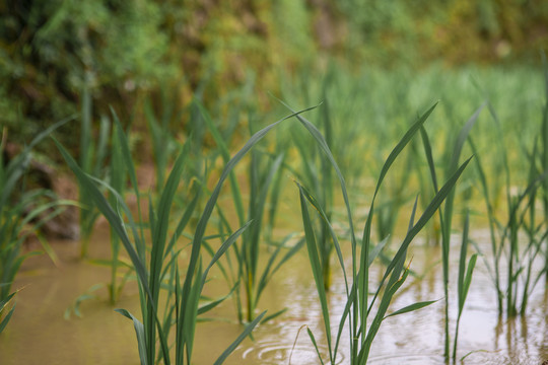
[request] Compute the real length of the reed plant seen at 258,228. In metres, please. Number only.
[reply] 0.37
[request] Bigger object, the green grass blade seen at 316,267 or the clump of grass seen at 448,221? answer pls
[reply] clump of grass
[request] Does the reed plant seen at 258,228 or the green grass blade seen at 316,267 sit farther from the camera?
[reply] reed plant
[request] What's the spatial distance between the green grass blade seen at 316,267 and the clump of grass seen at 448,221 (metres)? Number only.
[reply] 0.26
